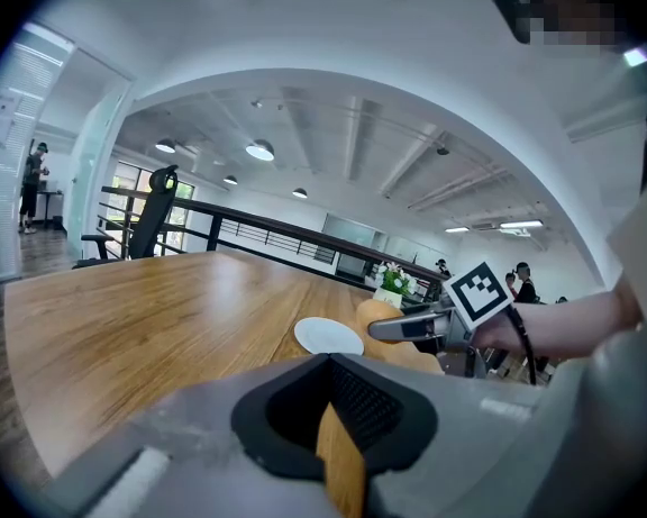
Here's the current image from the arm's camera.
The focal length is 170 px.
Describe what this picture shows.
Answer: A wide-angle view over a wooden table with a white plate, a round light-brown item and a small pot of white flowers, with a hand-held gripper reaching in from the right and an open indoor space with a few people behind.
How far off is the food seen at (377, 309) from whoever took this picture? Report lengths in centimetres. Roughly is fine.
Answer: approximately 26 cm
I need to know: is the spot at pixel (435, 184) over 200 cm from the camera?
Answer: yes
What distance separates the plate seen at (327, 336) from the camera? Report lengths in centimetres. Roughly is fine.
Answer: approximately 35 cm
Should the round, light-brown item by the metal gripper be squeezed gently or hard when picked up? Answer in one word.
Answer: Gently
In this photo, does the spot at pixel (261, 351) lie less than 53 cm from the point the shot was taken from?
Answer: yes
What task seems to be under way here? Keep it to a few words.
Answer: Handling a bun-like item near a plate
